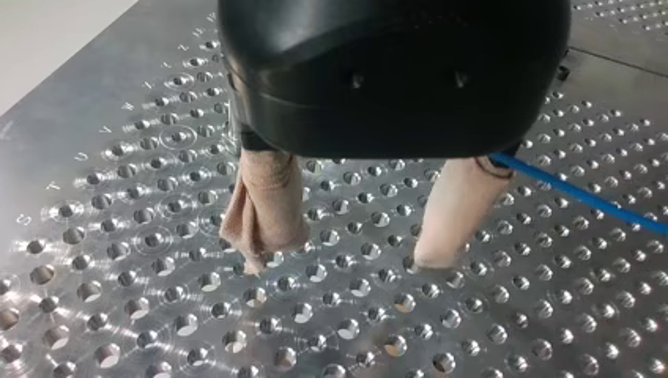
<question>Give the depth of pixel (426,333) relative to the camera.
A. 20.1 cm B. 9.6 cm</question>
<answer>A.</answer>
